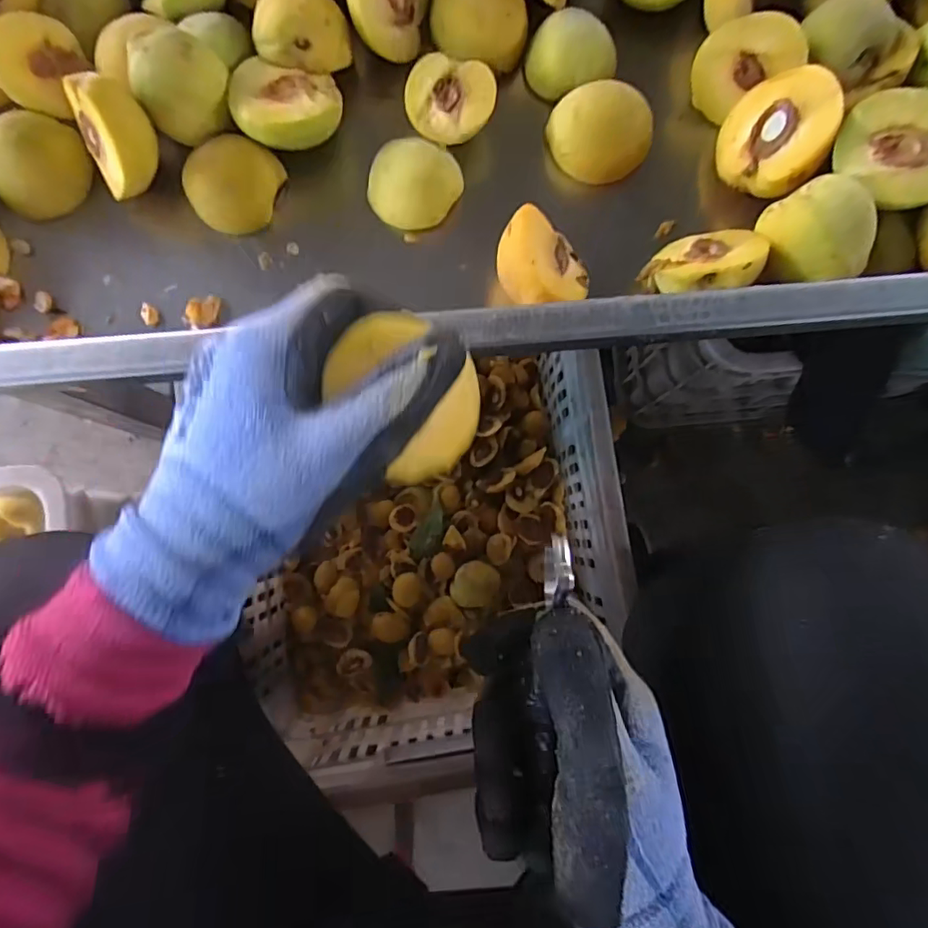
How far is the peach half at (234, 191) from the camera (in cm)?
33.6
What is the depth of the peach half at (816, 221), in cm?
30.3
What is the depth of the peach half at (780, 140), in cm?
33.7
